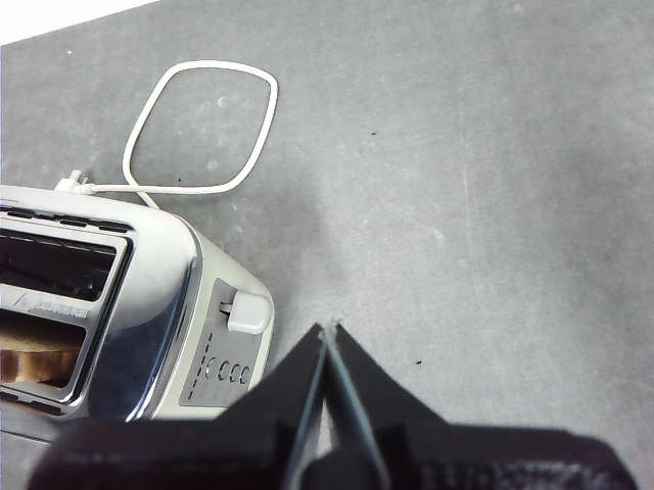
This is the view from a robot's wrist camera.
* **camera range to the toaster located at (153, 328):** 10.9 in.
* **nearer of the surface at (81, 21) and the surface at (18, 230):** The surface at (18, 230).
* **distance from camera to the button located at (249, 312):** 12.4 in.
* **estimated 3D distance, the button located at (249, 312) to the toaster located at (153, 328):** 2.5 in.
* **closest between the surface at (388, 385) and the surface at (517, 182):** The surface at (388, 385).
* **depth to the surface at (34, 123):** 23.7 in.
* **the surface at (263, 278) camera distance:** 18.6 in.
